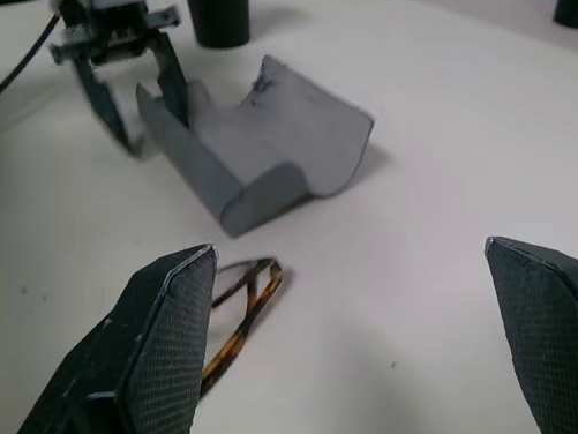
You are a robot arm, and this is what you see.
Q1. Who's farther from the camera here, point column 69, row 382 or point column 152, row 40?
A1. The farther one is point column 152, row 40.

Q2. What's the front-to-back distance from point column 94, row 336 to point column 268, row 314, relative to the camera? Report lengths in centimetres.
A2. It's 15.6 cm farther away.

Q3. Give the 3D distance separating point column 352, row 337 and point column 94, row 336. Report lengths in centimetres.
A3. 15.8 cm or so.

Q4. Tell me the distance from the viewpoint to point column 135, row 330. Report lengths in centimetres.
A4. Roughly 6.5 cm from the viewpoint.

Q5. What depth does the camera see point column 352, row 337 at? Report lengths in centimetres.
A5. The depth is 20.8 cm.

